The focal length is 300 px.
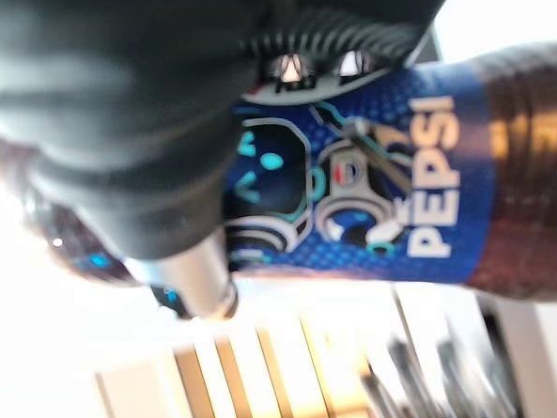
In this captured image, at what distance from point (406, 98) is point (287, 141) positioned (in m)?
0.029

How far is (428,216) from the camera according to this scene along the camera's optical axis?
7.2 centimetres

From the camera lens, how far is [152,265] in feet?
0.219

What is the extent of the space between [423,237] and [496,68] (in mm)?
43

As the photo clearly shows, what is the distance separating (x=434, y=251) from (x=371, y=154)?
0.029 metres

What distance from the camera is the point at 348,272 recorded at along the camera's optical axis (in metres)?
0.086

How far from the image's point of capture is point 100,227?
0.060 metres

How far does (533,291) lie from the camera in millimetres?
80

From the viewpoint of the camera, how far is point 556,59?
7.2 cm

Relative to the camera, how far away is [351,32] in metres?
0.068

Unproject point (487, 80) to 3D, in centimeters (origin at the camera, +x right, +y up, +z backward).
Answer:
(4.8, 2.9, -7.0)

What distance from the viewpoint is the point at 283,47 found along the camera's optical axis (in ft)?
0.241

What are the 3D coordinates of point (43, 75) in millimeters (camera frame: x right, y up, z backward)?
(-33, 19, -42)

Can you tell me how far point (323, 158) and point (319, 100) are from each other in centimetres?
1.5

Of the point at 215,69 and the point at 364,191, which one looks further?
the point at 364,191

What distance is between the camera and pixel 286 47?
2.89 inches

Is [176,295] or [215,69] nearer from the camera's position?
[215,69]

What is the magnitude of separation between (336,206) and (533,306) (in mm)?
468

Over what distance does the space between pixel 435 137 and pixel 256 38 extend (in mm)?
44

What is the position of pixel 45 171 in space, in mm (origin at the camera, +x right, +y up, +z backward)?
(-43, 7, -54)
